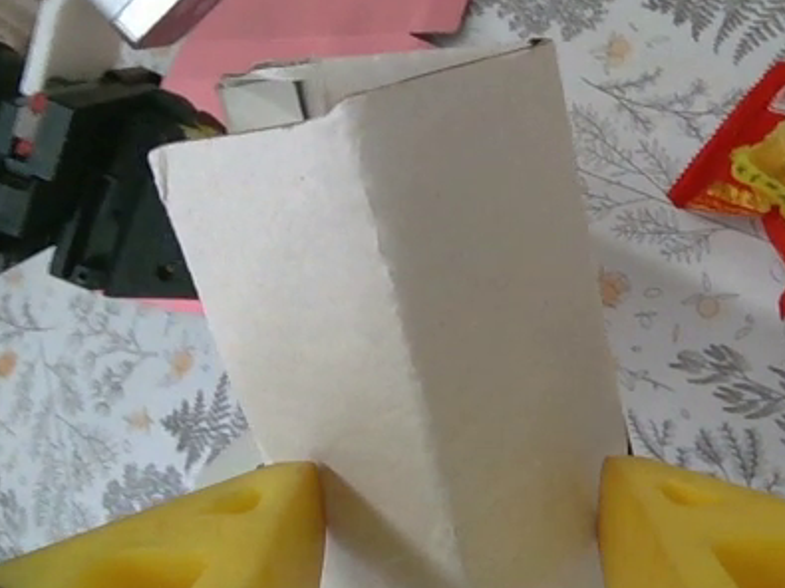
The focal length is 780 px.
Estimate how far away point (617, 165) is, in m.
0.396
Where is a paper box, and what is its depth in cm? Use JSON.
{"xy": [386, 241], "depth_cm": 7.5}
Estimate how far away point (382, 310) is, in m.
0.077
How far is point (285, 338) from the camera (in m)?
0.086
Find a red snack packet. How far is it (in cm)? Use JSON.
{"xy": [708, 189], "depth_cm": 33.9}
